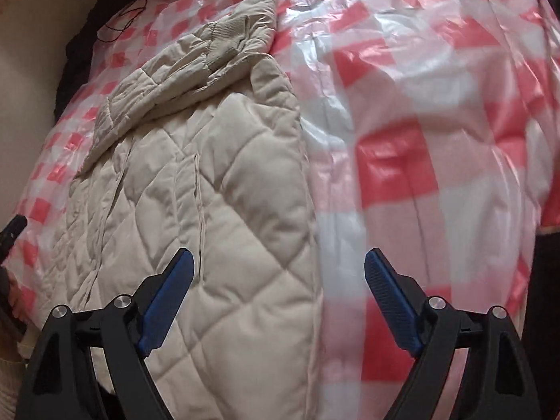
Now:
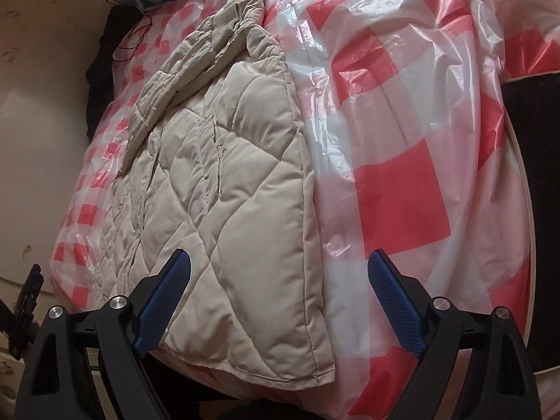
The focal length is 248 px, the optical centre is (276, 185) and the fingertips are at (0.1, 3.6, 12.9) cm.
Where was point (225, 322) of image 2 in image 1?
out of view
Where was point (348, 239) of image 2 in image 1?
[348, 364]
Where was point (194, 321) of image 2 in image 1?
[173, 407]
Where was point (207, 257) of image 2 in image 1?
[186, 348]
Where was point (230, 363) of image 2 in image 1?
out of view
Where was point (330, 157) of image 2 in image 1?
[343, 273]
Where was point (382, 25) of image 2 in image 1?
[432, 121]
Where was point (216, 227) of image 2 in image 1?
[198, 323]
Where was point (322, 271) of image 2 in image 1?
[318, 392]
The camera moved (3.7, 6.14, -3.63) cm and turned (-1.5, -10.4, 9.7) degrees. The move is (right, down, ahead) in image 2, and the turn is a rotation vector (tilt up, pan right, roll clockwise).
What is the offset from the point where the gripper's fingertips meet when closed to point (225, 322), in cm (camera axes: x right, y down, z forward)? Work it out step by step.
In image 1: out of view, so can't triangulate
Estimated depth ≈ 14.3 cm
Right of the camera ≈ -3.4 cm
Down from the camera ≈ 9.0 cm
Offset = (right, down, depth) − fingertips = (-3.4, 9.0, 14.3) − (0.1, 3.6, 12.9) = (-3.5, 5.4, 1.4) cm
Between the fingers? no
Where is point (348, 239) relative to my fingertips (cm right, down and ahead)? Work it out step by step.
In image 1: (348, 364)
Lens distortion: too large to triangulate
Estimated depth ≈ 14.1 cm
Right of the camera ≈ 4.3 cm
Down from the camera ≈ 3.2 cm
Offset = (right, down, depth) − fingertips = (4.3, 3.2, 14.1) − (0.1, 3.6, 12.9) = (4.2, -0.4, 1.2) cm
Between the fingers? maybe
